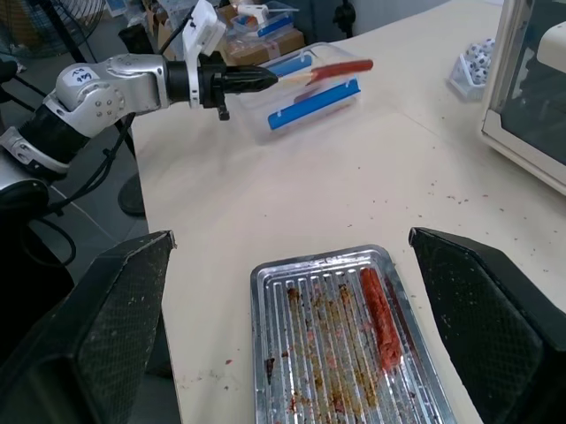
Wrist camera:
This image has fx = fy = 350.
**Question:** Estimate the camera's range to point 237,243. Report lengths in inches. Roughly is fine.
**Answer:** In this image, the depth of point 237,243 is roughly 16 in.

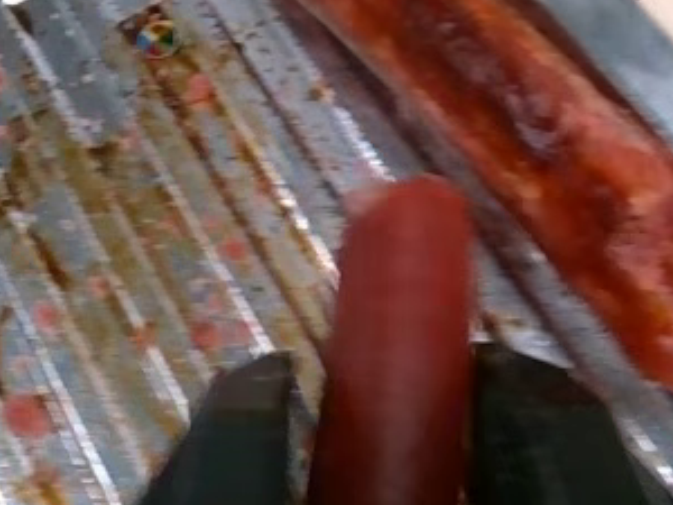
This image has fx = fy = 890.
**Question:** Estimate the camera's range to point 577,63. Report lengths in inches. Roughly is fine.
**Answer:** In this image, the depth of point 577,63 is roughly 4 in.

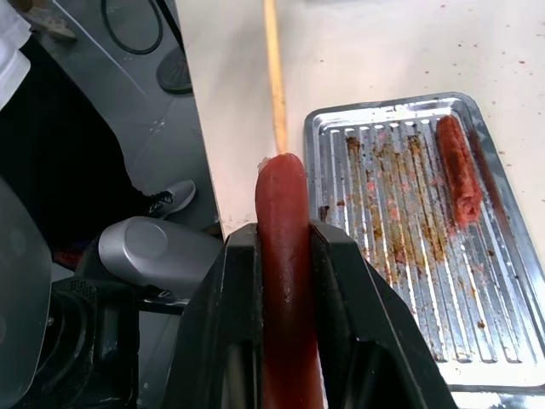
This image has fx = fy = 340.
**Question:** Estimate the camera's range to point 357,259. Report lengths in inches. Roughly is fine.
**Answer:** In this image, the depth of point 357,259 is roughly 3 in.

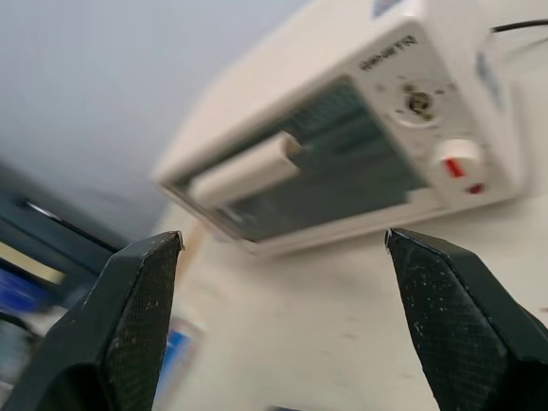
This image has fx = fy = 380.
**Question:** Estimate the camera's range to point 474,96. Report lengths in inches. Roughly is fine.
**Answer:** In this image, the depth of point 474,96 is roughly 10 in.

